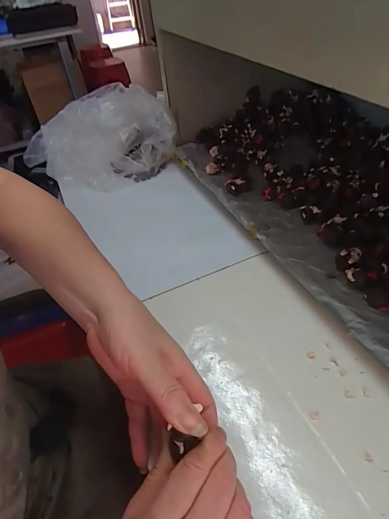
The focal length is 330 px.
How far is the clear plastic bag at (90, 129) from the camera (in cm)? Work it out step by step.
Opposite edges: (23, 156), (174, 123)
Real size ≈ 29.3 cm
Size in the image = √((174 − 23)² + (156 − 123)²) = 155 px
Depth = focal length × real size ÷ size in the image = 330 × 29.3 ÷ 155 = 62.4 cm
